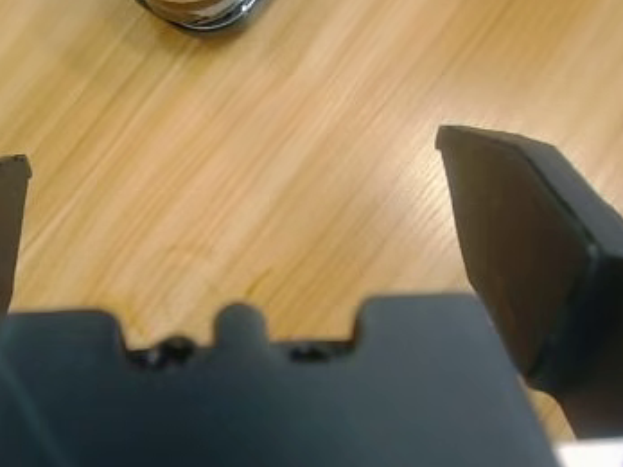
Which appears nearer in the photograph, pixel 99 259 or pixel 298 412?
pixel 298 412

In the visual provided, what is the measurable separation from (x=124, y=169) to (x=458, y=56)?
0.20m

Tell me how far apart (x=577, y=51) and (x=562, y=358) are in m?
0.27

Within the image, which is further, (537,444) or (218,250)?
(218,250)

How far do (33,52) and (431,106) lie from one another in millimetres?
233

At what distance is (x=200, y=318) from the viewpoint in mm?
281

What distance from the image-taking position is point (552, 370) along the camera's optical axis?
3.69 inches

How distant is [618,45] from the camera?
310mm

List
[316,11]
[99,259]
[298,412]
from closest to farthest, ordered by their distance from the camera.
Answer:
[298,412] → [99,259] → [316,11]

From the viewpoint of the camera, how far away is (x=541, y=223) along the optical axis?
9.2 cm

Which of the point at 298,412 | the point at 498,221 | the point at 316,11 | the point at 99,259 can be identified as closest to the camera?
the point at 298,412

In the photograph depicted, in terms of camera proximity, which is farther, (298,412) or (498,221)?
(498,221)

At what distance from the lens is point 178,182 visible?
288mm

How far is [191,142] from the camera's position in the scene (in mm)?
291

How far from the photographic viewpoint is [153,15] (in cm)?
29.7

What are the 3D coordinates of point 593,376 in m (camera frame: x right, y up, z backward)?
(0.041, -0.021, -0.089)

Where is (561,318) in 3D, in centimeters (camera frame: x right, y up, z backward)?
(3.6, -1.2, -8.8)

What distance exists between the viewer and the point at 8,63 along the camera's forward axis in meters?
0.29

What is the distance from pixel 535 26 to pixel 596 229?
0.27 metres

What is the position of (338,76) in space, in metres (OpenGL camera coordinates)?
(0.015, 0.088, -0.300)

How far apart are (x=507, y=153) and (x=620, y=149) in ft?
0.78

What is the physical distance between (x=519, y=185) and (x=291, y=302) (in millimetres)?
198

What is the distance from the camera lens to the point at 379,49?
30.3 cm
